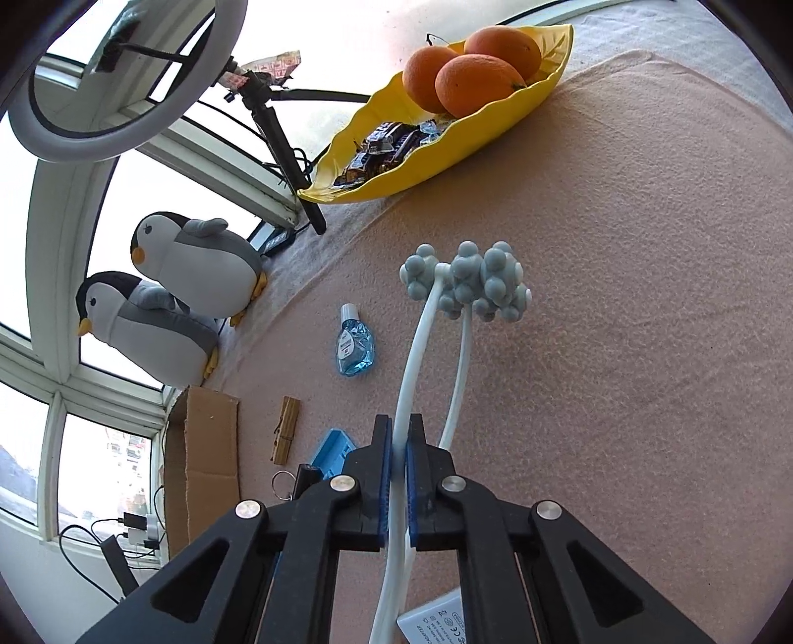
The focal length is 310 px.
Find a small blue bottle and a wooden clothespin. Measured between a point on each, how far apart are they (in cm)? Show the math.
Small blue bottle: at (356, 343), depth ≈ 19.9 cm
Wooden clothespin: at (290, 407), depth ≈ 24.0 cm
Difference in the image plane ≈ 8.2 cm
Depth difference = 24.0 − 19.9 = 4.1 cm
Straight-line distance = √(difference in the image plane² + depth difference²) = √(8.2² + 4.1²) = 9.2 cm
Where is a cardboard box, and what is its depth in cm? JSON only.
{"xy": [199, 472], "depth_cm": 24.1}
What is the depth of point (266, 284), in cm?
38.9
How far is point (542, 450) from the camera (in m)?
0.122
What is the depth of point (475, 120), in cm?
14.7
